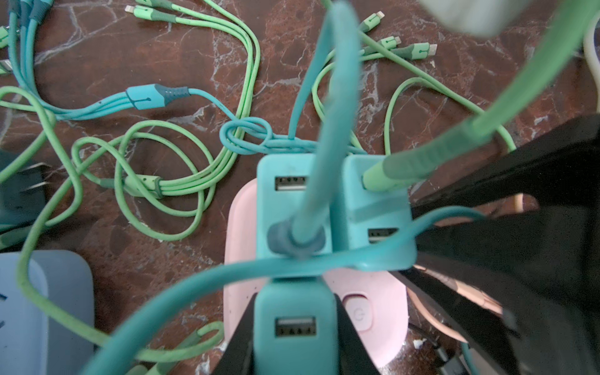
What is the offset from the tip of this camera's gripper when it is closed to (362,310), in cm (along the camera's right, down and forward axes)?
(3.3, 0.8, 1.3)

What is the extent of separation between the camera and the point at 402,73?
0.181m

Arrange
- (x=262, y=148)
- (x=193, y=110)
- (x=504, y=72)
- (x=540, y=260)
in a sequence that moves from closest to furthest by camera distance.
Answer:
(x=540, y=260), (x=262, y=148), (x=193, y=110), (x=504, y=72)

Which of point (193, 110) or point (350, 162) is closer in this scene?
point (350, 162)

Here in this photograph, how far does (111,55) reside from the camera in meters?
0.171

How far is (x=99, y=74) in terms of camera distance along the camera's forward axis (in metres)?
0.168

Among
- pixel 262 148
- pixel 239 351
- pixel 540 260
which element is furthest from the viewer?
pixel 262 148

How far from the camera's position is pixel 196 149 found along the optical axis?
15.9 cm

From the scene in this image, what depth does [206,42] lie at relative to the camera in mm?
178

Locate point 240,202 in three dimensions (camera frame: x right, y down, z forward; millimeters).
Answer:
(-33, 8, 120)

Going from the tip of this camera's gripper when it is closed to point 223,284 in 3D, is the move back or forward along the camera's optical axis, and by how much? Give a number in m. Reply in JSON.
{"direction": "back", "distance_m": 0.043}

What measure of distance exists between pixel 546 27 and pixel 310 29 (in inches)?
8.79

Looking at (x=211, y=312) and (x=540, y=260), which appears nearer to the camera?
(x=540, y=260)

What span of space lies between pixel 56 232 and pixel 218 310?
121 millimetres

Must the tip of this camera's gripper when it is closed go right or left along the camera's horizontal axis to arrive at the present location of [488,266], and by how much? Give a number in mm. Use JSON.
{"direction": "right", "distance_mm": 47}

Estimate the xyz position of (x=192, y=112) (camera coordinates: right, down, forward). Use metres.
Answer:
(-0.084, -0.055, 0.165)

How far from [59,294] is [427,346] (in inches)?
8.67

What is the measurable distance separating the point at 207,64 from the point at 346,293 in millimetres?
188

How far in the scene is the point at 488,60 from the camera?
0.616 feet

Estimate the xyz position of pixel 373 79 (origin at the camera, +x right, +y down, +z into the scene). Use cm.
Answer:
(6.3, -8.5, 17.8)

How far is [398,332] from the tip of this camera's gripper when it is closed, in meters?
0.056

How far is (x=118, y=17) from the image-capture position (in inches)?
7.04

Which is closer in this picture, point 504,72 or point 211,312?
point 211,312

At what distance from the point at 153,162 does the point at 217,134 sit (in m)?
0.050

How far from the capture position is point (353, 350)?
63 millimetres

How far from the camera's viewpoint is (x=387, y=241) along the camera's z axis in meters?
0.071

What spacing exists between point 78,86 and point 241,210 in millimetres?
171
